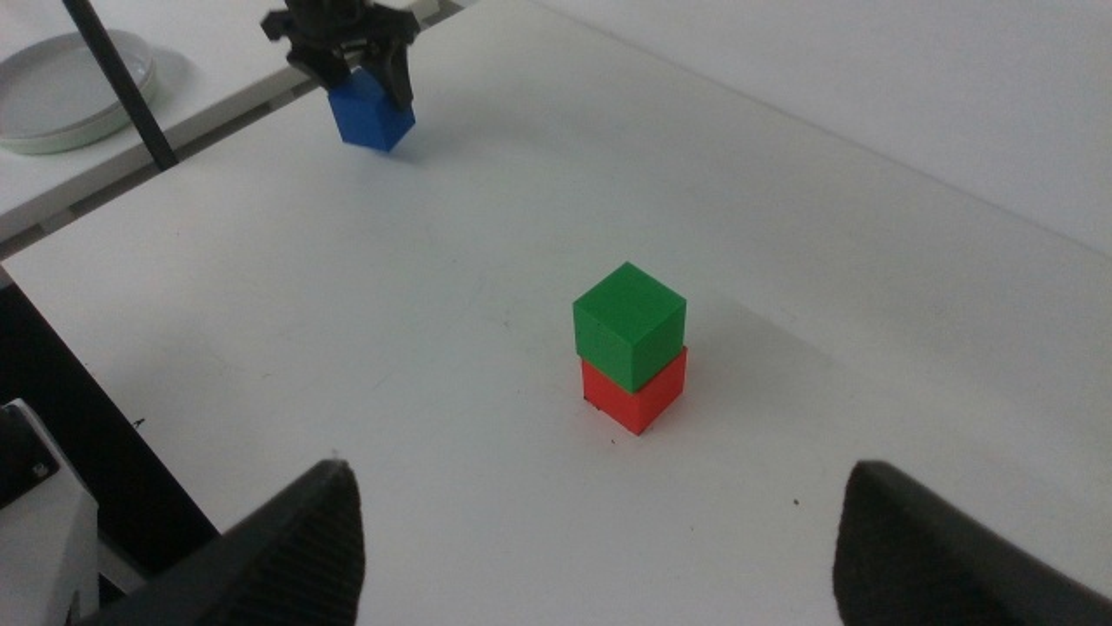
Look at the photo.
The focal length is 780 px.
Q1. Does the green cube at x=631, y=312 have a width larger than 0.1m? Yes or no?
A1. no

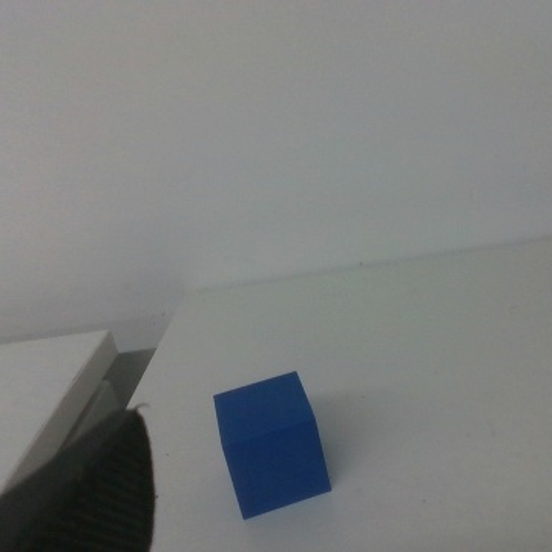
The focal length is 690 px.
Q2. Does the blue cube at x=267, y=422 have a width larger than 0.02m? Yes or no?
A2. yes

